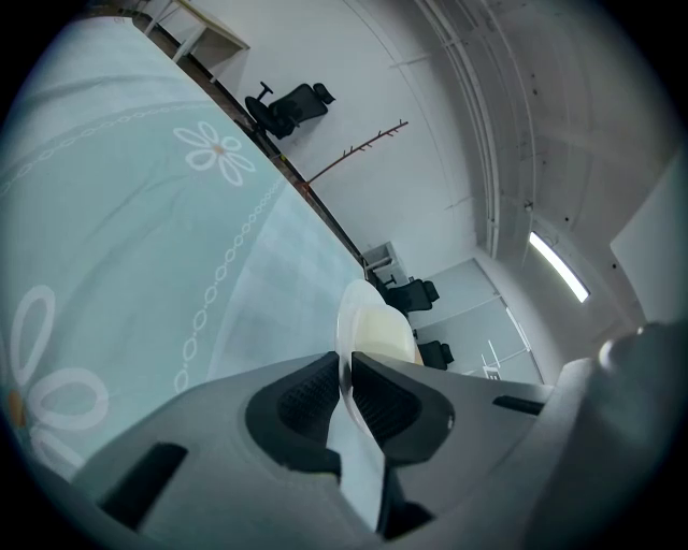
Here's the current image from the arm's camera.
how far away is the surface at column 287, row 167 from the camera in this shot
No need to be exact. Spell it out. seven feet
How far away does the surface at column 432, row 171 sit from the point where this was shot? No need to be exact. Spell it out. seven feet
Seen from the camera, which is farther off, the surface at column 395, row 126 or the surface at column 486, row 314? the surface at column 486, row 314
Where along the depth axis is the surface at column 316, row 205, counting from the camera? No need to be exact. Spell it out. eight feet
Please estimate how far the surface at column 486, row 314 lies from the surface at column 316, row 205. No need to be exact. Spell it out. eleven feet
